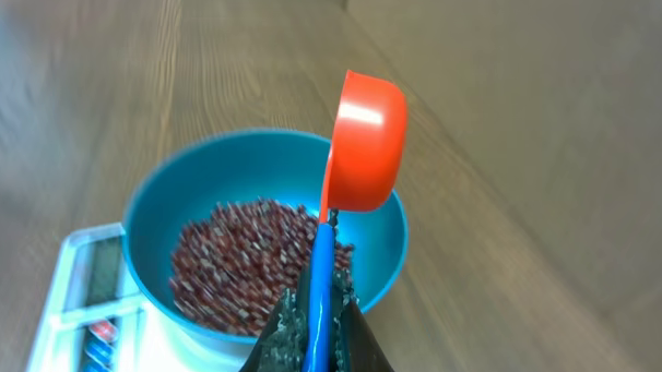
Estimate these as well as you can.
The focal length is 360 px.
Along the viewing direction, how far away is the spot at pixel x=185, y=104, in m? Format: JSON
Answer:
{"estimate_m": 0.475}
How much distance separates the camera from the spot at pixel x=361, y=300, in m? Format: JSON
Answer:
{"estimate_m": 0.226}
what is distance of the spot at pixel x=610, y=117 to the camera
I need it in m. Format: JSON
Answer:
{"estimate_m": 0.299}
